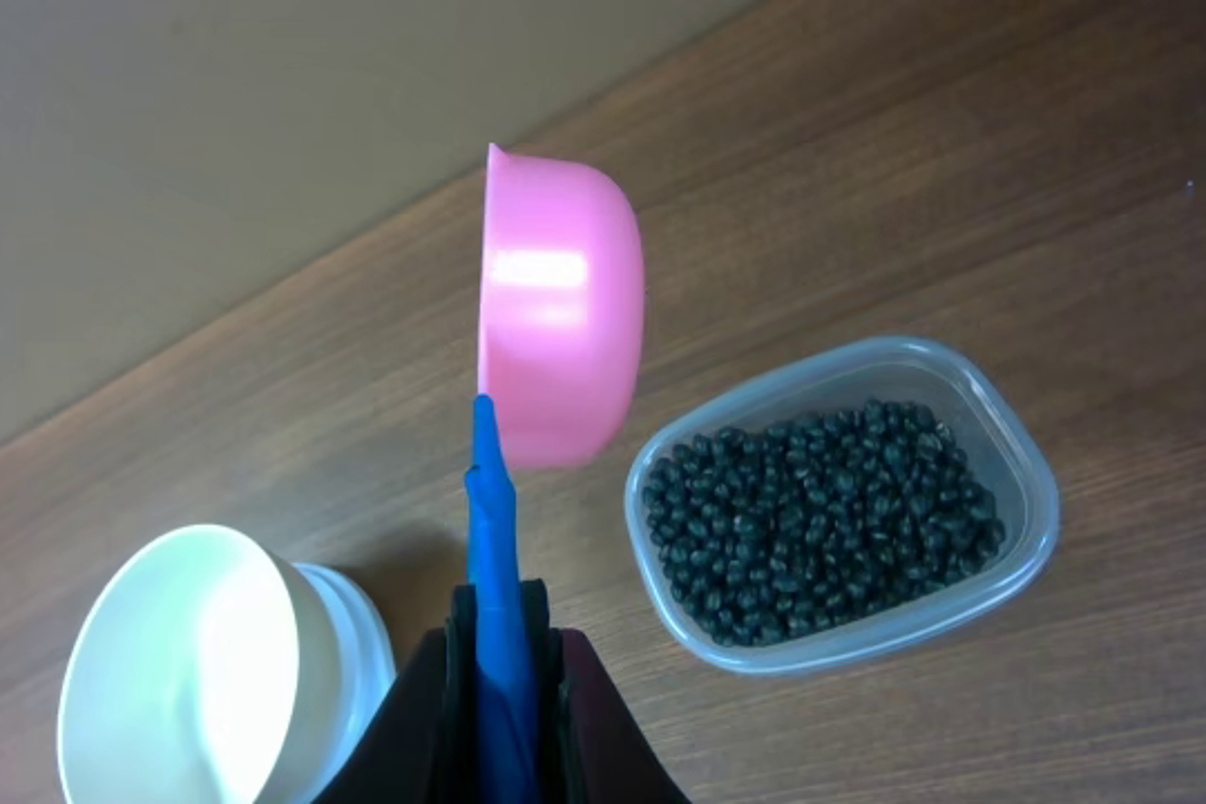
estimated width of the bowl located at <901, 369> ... 16.1 cm.
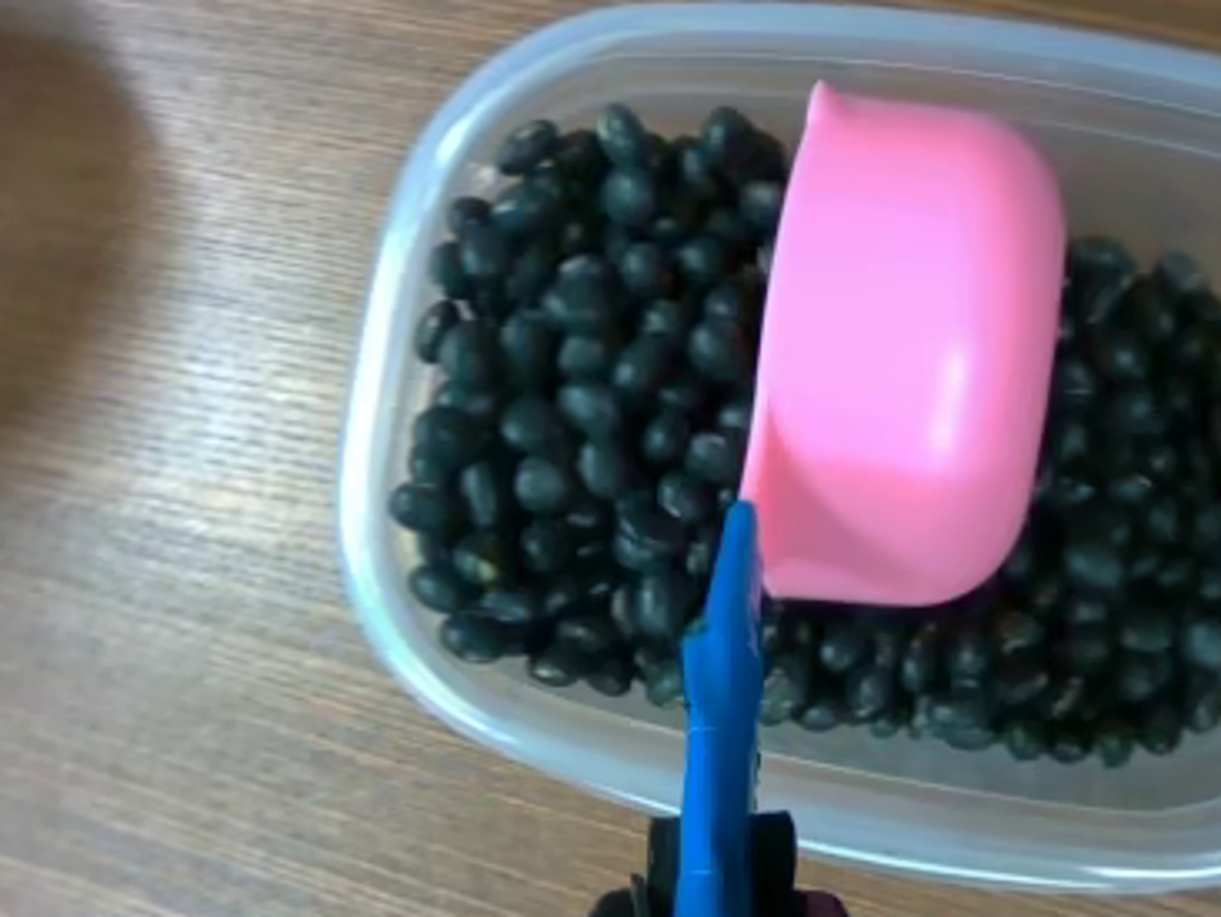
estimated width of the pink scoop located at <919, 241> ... 3.6 cm.
